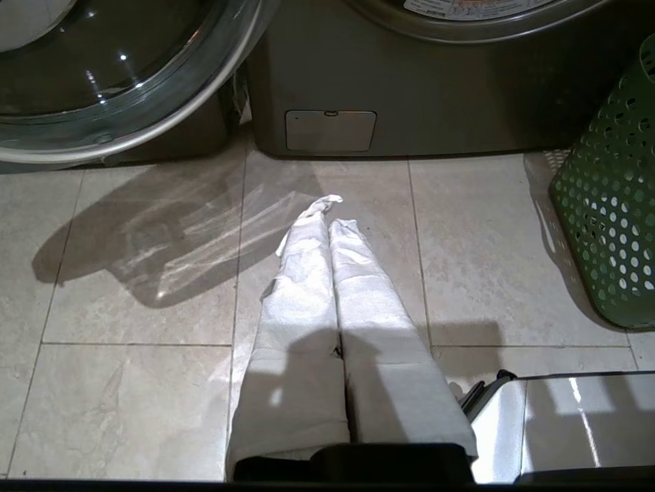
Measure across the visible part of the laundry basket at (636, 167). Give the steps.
Actual span ≈ 39.9 cm
Opposite edges: (636, 62), (636, 327)
Span in the image = 327 − 62 = 265 px
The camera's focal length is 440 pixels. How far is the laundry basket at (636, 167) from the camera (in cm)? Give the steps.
Depth = focal length × actual span ÷ span in the image = 440 × 39.9 ÷ 265 = 66.2 cm
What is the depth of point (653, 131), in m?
0.575
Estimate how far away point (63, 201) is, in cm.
87.7
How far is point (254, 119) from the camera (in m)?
0.834
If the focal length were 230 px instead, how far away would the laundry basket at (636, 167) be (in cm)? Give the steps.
Depth = focal length × actual span ÷ span in the image = 230 × 39.9 ÷ 265 = 34.6 cm
